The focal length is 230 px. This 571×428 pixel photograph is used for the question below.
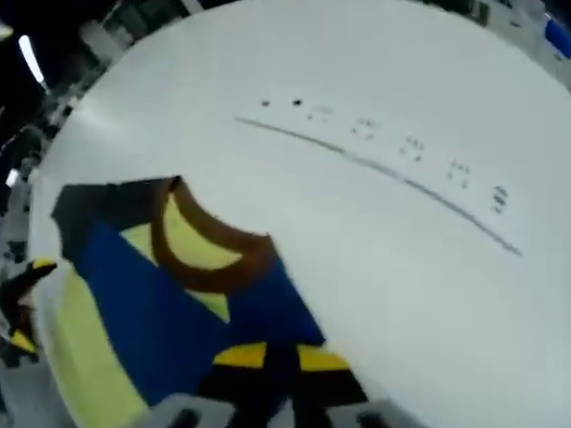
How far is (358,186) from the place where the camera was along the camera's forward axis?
0.162 m

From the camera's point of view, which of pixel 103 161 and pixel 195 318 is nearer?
pixel 195 318

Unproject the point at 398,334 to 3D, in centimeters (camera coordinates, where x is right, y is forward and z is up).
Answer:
(7.2, 11.5, -7.3)

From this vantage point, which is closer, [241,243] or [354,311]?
[354,311]

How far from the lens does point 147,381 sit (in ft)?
0.437

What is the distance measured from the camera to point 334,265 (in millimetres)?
144

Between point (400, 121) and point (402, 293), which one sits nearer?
point (402, 293)

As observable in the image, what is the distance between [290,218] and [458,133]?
0.583 ft

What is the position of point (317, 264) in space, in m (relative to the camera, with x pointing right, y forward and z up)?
(0.021, 0.147, -0.033)

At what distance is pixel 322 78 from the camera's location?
0.223 meters

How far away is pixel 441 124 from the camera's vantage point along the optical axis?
0.543 ft

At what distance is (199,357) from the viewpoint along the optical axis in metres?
0.133

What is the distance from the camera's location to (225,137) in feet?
0.722

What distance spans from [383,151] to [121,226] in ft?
0.897

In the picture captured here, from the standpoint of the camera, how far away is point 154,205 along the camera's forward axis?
0.662 ft

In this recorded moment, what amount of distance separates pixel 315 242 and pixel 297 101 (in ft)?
0.491

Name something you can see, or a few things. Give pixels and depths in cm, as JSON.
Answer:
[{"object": "brown collar", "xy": [207, 255], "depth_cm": 16.4}]

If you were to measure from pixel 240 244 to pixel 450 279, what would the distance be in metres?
0.151
